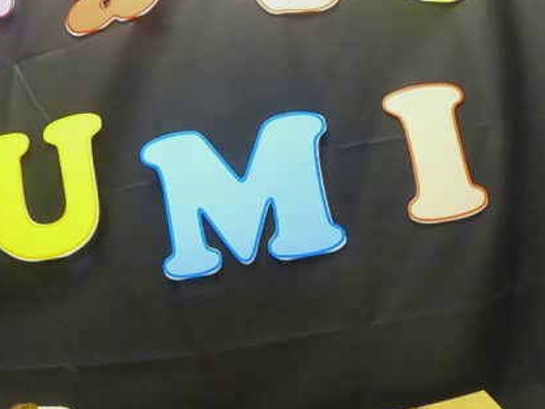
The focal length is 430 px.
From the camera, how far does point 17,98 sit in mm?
812

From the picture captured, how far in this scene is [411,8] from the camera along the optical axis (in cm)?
86.5

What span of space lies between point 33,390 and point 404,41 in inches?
49.12

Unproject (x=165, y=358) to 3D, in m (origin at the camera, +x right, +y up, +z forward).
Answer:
(-0.226, -0.353, 0.793)

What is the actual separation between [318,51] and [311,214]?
15.70 inches

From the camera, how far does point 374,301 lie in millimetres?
793

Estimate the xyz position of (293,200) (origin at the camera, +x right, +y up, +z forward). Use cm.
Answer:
(4.0, 0.9, 81.3)

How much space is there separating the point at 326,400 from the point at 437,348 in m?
0.265

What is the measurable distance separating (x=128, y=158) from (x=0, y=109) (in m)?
0.376

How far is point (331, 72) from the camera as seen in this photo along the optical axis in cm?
84.3

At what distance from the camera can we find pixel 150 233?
809mm

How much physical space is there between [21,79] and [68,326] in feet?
2.111

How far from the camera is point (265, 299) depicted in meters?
0.798

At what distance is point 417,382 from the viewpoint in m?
0.776

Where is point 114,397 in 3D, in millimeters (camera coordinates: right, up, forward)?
(-357, -468, 786)

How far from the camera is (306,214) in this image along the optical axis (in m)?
0.810

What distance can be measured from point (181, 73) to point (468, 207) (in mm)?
674

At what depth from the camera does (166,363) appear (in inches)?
31.20
